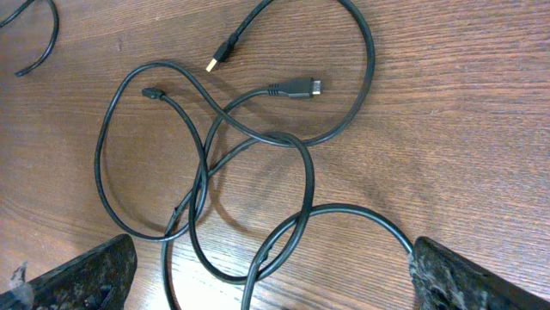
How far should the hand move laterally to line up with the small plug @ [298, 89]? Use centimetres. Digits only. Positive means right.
1.9

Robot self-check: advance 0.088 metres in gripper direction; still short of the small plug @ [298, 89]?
yes

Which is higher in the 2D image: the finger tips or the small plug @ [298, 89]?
the small plug @ [298, 89]

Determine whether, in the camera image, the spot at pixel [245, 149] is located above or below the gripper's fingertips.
above

